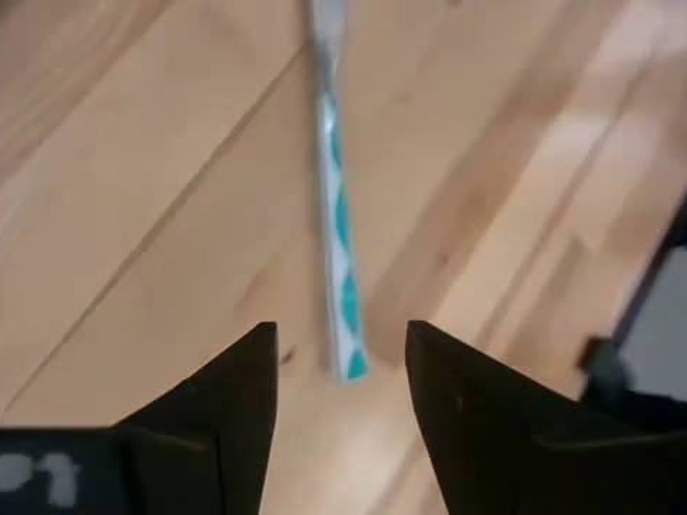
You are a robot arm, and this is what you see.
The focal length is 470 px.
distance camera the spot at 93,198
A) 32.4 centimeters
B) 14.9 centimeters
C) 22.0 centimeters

B

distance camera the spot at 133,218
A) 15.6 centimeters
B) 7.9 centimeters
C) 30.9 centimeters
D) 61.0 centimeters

A

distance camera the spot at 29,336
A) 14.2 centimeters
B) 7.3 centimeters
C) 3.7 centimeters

A

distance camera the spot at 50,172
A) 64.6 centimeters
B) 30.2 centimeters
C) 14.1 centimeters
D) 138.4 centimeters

C

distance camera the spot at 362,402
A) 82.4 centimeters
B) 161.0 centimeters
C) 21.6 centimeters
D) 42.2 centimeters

C

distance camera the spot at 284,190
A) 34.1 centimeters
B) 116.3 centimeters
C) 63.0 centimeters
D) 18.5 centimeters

D

